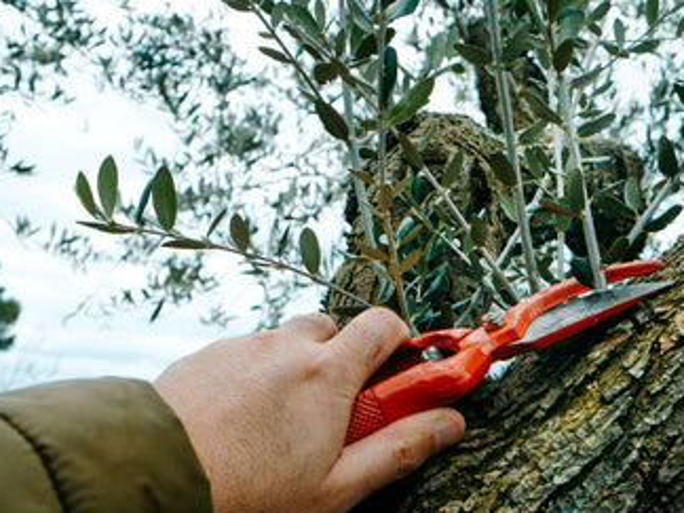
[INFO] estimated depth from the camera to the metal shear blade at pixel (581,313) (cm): 44
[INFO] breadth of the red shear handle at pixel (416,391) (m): 0.02
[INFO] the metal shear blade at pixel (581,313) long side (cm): 8
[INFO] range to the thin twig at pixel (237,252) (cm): 46
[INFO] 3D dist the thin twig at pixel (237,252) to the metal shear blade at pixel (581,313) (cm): 17
